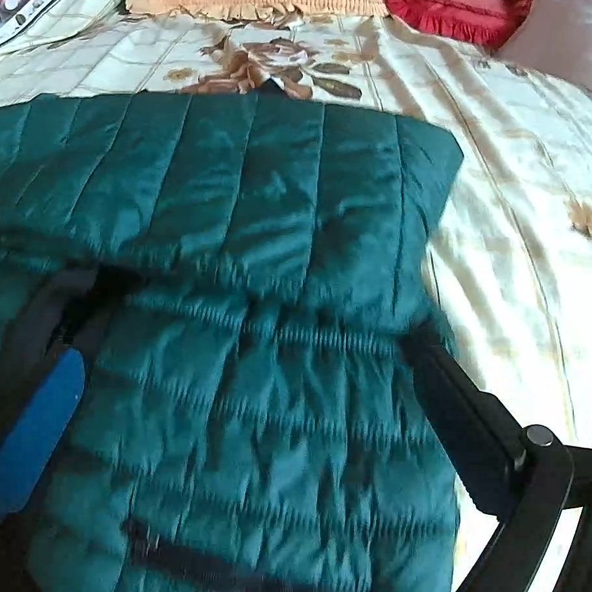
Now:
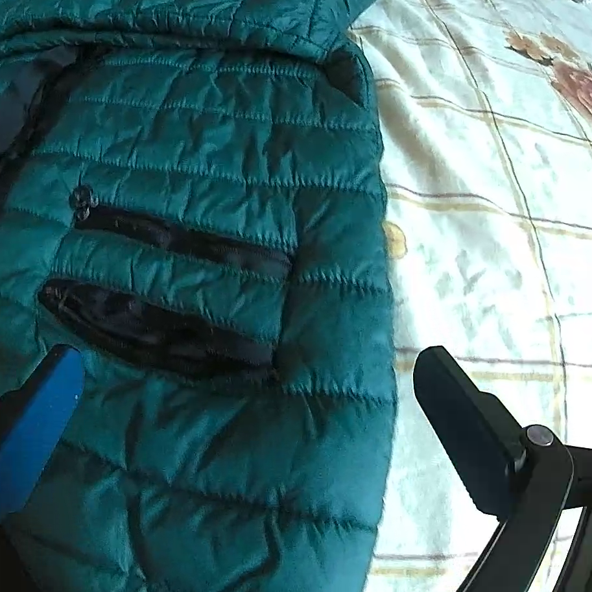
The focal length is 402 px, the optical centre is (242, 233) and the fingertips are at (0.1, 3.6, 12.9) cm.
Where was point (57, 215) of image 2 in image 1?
[110, 544]
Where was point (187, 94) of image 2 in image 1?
[247, 390]
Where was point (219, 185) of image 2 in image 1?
[293, 533]
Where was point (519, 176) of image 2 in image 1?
[578, 423]
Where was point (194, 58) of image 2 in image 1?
[246, 310]
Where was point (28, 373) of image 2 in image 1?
out of view
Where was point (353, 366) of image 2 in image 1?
out of view
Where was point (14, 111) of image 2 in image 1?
[29, 363]
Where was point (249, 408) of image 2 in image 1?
out of view
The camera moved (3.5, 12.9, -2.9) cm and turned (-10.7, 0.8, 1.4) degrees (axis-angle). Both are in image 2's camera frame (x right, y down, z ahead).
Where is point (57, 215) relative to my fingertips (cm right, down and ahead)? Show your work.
Match in image 1: (110, 544)
Lens distortion: too large to triangulate
Depth by eye ≈ 19.1 cm
Right of the camera ≈ -9.5 cm
Down from the camera ≈ -0.9 cm
From the fingertips = (right, down, depth) - fingertips = (-9.5, -0.9, 19.1) - (0.1, 3.6, 12.9) = (-9.6, -4.5, 6.2) cm
Between the fingers? no
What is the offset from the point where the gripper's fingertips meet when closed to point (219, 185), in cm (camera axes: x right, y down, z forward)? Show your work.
Match in image 1: (293, 533)
Lens distortion: too large to triangulate
Depth by eye ≈ 19.5 cm
Right of the camera = (x - centre x) × depth / focal length = (219 - 242) × 19.5 / 402 = -1.1 cm
Down from the camera = (y - centre y) × depth / focal length = (185 - 233) × 19.5 / 402 = -2.3 cm
From the fingertips = (right, down, depth) - fingertips = (-1.1, -2.3, 19.5) - (0.1, 3.6, 12.9) = (-1.2, -5.9, 6.6) cm
Between the fingers? no
